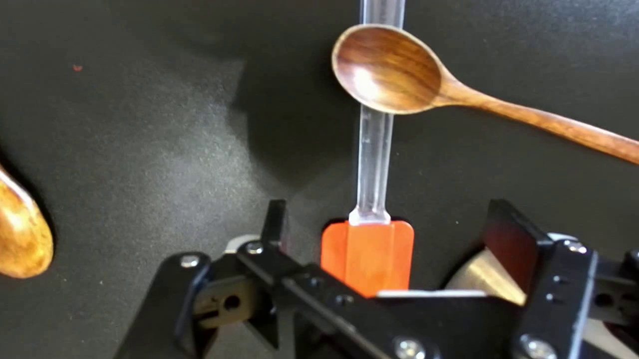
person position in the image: no person in this image
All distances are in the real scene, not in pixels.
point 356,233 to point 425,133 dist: 76 millimetres
